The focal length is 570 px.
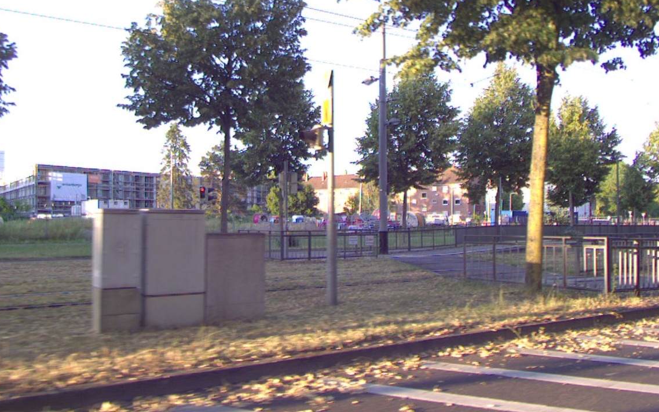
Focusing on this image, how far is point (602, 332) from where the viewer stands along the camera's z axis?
24.2 ft

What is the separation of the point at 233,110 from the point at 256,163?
36.4 feet

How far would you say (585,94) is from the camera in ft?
169

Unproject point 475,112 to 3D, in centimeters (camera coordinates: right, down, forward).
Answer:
(1102, -689, 4574)

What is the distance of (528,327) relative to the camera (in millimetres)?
7210

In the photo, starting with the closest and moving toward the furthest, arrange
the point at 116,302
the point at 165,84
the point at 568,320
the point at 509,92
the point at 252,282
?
1. the point at 116,302
2. the point at 252,282
3. the point at 568,320
4. the point at 165,84
5. the point at 509,92

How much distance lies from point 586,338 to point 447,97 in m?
32.7

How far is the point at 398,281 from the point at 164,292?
19.1ft

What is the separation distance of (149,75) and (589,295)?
1259 centimetres

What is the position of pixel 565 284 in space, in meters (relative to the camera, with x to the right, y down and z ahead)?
(4.06, 1.31, 10.56)

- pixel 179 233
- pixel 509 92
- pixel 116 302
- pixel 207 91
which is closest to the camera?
pixel 116 302

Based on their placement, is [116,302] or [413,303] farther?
[413,303]

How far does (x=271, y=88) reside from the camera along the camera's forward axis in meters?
18.6

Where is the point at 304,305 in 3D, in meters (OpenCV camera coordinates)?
(-0.38, 1.38, 8.27)

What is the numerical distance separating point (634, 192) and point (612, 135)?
9.12 meters

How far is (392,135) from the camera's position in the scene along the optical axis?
3961cm

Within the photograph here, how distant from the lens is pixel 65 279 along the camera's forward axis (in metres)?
10.6

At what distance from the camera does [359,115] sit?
39067 millimetres

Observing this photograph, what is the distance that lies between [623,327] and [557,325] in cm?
86

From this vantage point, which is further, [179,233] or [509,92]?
[509,92]

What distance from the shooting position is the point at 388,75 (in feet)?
28.3

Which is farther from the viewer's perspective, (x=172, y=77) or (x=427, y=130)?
(x=427, y=130)

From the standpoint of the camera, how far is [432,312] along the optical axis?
7.48 m
